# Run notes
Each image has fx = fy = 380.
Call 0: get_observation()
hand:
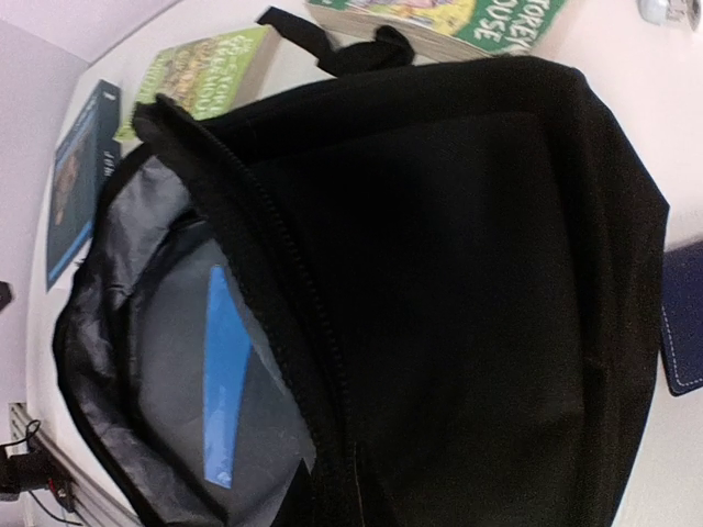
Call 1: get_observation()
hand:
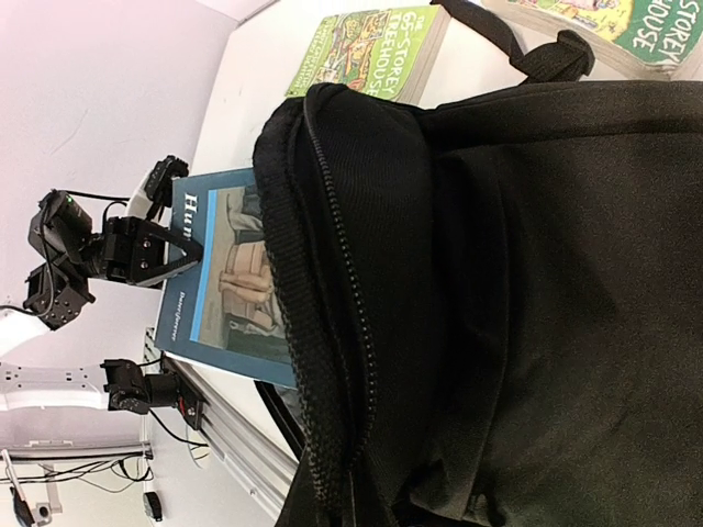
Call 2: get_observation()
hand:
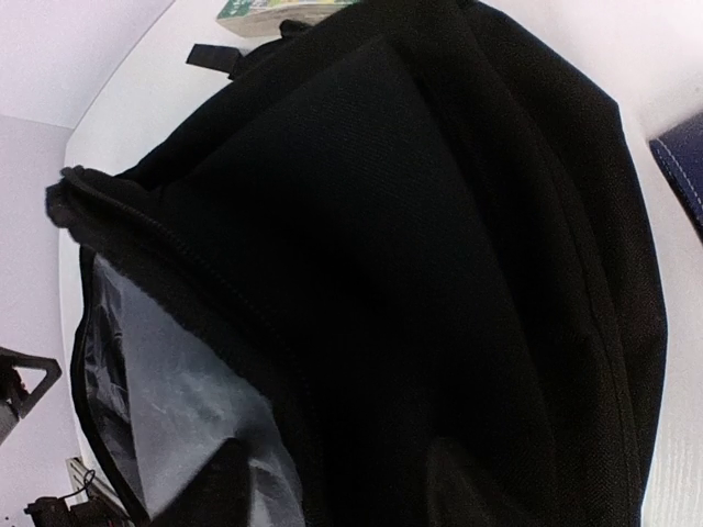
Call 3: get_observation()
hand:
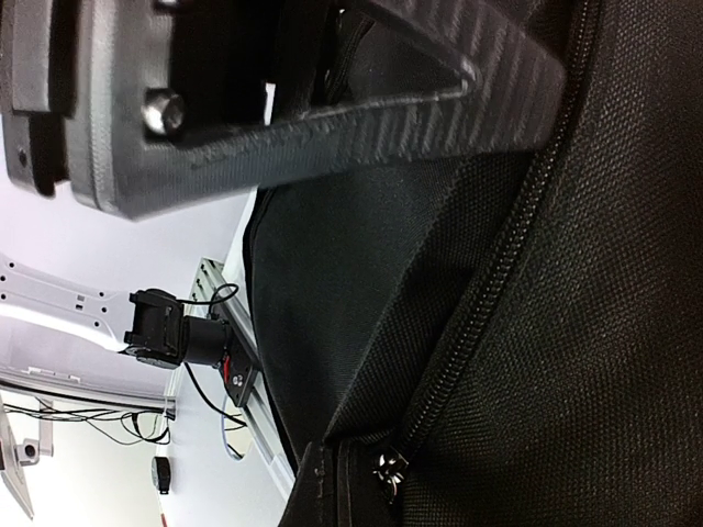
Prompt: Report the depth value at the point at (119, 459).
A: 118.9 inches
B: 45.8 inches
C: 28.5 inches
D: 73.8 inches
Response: C: 28.5 inches

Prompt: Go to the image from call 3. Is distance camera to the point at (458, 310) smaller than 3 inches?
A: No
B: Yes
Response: A: No

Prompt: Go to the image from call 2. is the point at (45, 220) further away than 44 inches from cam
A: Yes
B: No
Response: B: No

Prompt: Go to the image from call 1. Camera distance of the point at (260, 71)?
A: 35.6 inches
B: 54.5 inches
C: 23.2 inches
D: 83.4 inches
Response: C: 23.2 inches

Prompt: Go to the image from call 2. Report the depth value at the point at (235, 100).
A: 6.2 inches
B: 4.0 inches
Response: A: 6.2 inches

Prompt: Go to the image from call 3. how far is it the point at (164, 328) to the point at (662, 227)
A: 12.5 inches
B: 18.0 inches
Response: B: 18.0 inches

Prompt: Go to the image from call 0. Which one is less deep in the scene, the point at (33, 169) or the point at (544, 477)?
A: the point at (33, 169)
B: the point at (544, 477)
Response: B: the point at (544, 477)

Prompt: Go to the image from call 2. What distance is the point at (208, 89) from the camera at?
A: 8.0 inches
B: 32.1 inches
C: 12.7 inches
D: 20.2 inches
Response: C: 12.7 inches

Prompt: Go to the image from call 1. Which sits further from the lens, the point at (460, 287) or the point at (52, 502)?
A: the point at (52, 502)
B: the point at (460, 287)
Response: A: the point at (52, 502)

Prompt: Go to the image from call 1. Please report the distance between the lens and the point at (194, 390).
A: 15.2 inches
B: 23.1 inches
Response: B: 23.1 inches

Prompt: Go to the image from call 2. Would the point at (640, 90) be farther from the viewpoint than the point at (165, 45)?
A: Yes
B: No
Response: B: No

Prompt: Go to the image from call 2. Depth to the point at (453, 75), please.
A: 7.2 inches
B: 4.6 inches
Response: B: 4.6 inches

